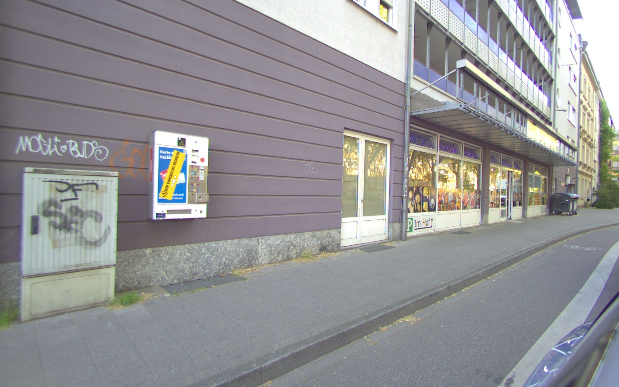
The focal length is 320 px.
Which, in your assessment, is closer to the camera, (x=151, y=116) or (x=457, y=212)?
(x=151, y=116)

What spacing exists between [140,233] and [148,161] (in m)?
0.86

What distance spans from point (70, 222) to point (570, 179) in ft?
114

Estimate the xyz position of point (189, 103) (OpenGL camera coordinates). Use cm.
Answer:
(-156, 112, -430)

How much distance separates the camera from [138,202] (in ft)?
12.8

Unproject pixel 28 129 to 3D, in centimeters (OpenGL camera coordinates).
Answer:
(-277, 58, -320)

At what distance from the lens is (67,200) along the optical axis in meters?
3.15

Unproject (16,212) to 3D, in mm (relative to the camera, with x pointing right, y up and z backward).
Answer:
(-2829, -209, -3133)

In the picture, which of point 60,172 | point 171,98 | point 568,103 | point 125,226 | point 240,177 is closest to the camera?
point 60,172

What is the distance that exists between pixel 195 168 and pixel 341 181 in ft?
10.5

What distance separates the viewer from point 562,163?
20.8 meters

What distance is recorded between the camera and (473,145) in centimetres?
1206

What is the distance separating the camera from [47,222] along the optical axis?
9.98ft

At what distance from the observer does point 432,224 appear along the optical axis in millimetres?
9588

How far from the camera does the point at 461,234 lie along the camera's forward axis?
31.7 ft

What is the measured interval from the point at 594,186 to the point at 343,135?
47.0 metres

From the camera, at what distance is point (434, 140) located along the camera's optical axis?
390 inches

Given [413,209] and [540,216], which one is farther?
[540,216]

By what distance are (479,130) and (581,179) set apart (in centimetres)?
2746

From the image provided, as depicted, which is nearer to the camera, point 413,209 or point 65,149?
point 65,149

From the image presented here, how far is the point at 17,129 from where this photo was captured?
3.14m

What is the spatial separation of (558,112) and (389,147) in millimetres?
20513

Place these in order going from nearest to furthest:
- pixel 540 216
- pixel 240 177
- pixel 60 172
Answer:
pixel 60 172 → pixel 240 177 → pixel 540 216
